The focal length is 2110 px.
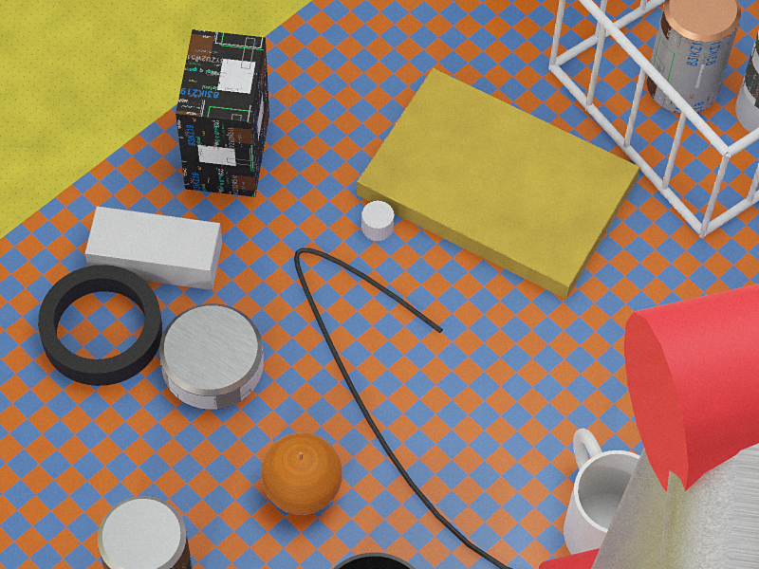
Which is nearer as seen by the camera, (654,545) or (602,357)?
(654,545)

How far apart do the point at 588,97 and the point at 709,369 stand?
0.865 m

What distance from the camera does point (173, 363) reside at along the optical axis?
173.0 cm

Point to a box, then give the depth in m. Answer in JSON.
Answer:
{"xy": [223, 112], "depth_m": 1.740}

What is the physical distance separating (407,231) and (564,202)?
13.8 centimetres

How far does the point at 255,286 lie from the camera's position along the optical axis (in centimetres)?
180.5

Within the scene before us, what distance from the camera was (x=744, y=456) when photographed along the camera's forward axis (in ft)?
3.420

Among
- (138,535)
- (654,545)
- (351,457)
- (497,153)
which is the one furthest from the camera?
(497,153)

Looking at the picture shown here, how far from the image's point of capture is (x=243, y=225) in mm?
1833

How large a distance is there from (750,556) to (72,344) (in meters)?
0.867

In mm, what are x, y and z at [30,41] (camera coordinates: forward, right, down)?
(2801, -462, -323)

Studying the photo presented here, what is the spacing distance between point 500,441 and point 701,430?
71.2 centimetres

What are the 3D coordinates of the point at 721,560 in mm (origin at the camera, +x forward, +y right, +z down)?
(1035, 168, 135)

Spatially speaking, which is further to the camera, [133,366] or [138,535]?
[133,366]

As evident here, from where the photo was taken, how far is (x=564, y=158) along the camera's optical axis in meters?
1.843

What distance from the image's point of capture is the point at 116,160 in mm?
1861

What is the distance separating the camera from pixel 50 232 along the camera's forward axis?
1826 mm

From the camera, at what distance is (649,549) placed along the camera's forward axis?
49.36 inches
